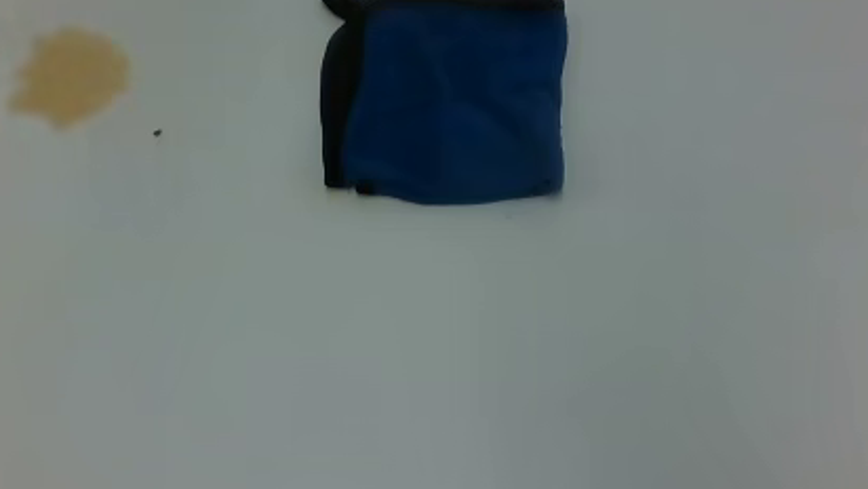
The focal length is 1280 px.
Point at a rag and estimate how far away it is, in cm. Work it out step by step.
Location: (449, 93)
Endpoints: (320, 88), (562, 96)
Span in the image = √((562 − 320)² + (96 − 88)²) = 242 px
True span ≈ 11.0 cm
Depth = focal length × true span / span in the image = 1280 × 11.0 / 242 = 58.2 cm
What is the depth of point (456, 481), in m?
0.49
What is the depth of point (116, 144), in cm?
58.6
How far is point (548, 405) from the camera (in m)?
0.51
